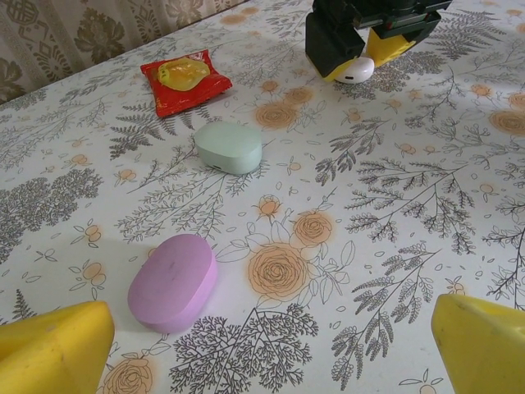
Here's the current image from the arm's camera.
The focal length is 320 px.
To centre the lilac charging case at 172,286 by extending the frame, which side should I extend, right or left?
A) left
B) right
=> A) left
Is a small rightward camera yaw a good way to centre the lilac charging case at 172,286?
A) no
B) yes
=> A) no
